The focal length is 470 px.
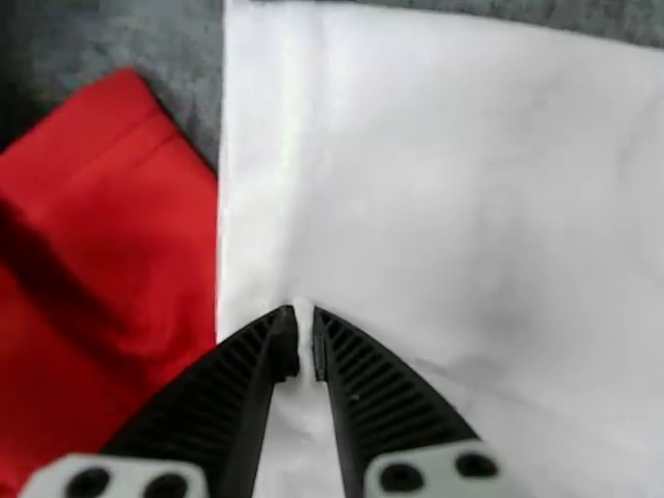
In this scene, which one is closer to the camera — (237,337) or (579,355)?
(237,337)

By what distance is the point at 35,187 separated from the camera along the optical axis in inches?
4.86

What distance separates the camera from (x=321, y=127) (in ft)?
0.392

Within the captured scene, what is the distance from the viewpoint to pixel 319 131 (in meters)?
0.120

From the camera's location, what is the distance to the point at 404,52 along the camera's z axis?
0.117 meters

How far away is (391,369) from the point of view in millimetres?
101

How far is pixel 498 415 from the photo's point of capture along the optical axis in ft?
0.444

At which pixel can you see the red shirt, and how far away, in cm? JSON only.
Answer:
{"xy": [93, 228], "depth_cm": 12.8}

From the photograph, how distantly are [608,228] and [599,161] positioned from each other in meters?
0.018

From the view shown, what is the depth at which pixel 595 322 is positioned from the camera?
131 mm

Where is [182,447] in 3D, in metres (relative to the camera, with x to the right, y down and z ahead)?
(-0.024, 0.035, 0.082)

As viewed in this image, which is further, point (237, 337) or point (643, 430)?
point (643, 430)

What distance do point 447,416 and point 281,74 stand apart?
8.6 cm

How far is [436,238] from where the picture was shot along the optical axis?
0.414 ft

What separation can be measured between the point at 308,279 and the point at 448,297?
0.127ft

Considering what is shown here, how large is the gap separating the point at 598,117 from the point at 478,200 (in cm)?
3.5

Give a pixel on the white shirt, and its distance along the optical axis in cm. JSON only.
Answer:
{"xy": [468, 187], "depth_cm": 12.4}

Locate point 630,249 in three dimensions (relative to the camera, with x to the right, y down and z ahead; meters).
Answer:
(0.083, 0.002, 0.127)
